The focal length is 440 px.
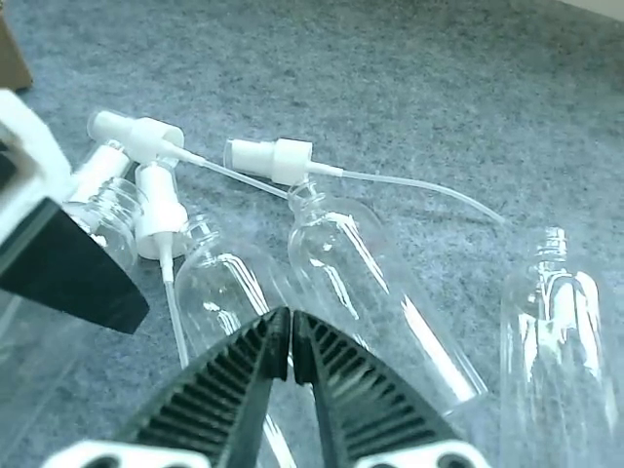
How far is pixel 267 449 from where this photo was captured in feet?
0.52

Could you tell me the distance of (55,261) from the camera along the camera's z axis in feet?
0.36

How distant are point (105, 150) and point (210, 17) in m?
0.14

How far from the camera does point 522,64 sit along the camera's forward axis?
310mm

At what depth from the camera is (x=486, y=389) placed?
0.597 ft

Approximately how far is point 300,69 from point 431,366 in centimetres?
19.0

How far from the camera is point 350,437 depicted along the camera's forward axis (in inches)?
3.03

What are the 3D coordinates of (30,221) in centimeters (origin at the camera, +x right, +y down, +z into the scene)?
(-6.9, -0.3, 10.4)

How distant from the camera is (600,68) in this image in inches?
12.66

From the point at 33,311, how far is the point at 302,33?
0.23 m

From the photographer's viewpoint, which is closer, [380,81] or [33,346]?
[33,346]

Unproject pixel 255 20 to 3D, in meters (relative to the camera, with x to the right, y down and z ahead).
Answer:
(-0.045, -0.142, 0.292)

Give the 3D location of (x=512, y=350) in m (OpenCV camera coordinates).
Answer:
(0.083, 0.051, 0.194)

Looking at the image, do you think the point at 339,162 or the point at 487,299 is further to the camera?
the point at 339,162

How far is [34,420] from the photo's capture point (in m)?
0.15

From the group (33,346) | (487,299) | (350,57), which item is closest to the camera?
(33,346)

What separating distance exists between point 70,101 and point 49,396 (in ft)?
0.50

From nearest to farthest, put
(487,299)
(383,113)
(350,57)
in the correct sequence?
(487,299)
(383,113)
(350,57)

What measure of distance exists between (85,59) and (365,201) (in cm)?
17.8

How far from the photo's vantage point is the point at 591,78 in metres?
0.31

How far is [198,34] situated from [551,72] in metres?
0.24

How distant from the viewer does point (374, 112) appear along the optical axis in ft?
0.86

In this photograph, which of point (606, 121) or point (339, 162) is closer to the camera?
point (339, 162)
